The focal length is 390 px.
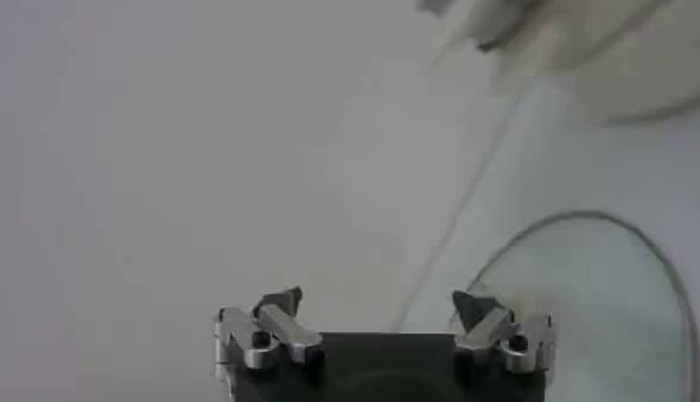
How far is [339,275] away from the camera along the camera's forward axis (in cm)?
64.8

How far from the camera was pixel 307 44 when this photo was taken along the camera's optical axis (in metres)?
0.61

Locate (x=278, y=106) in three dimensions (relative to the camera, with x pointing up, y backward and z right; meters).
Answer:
(0.149, -0.617, -0.112)

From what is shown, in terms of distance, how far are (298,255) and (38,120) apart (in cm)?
44.6

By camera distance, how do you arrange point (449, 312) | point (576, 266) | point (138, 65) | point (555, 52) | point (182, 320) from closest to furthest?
point (555, 52) → point (576, 266) → point (449, 312) → point (138, 65) → point (182, 320)

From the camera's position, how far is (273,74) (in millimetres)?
611

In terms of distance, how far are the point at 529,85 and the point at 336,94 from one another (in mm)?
299

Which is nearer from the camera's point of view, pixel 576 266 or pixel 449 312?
pixel 576 266

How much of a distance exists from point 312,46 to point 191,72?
0.19m

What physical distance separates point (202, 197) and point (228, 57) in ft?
0.73

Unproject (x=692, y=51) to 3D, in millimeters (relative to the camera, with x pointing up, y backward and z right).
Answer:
(95, -242, 218)

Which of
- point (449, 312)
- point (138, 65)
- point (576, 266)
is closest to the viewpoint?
point (576, 266)

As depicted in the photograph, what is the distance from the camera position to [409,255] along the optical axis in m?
0.65

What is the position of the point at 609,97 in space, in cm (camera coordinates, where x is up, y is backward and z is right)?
(8.6, -31.8, 21.6)

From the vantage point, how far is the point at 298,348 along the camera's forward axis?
126mm

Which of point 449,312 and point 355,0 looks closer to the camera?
point 449,312

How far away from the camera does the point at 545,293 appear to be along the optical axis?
350mm

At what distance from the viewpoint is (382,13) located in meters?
0.61

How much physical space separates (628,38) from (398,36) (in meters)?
0.40

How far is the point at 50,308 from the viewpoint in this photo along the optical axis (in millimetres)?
638

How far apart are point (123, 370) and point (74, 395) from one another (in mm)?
91

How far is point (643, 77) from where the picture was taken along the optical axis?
0.28 metres

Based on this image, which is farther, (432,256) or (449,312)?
(432,256)
